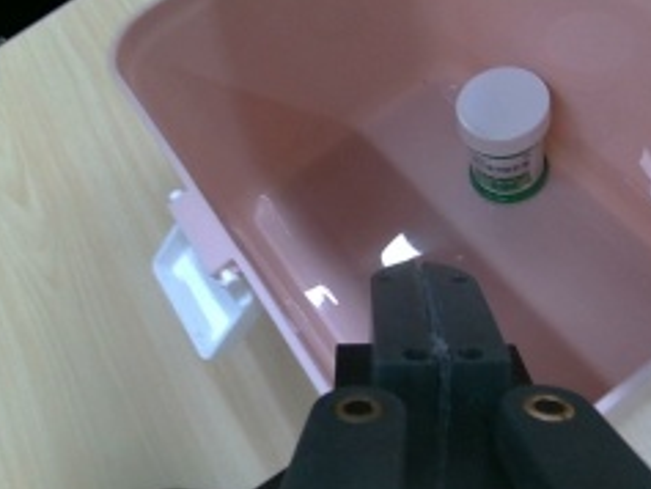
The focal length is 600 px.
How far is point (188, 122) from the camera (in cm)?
27.5
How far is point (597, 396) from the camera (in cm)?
25.0
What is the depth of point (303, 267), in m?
0.309
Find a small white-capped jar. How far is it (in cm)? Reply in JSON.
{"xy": [504, 100], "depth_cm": 25.6}
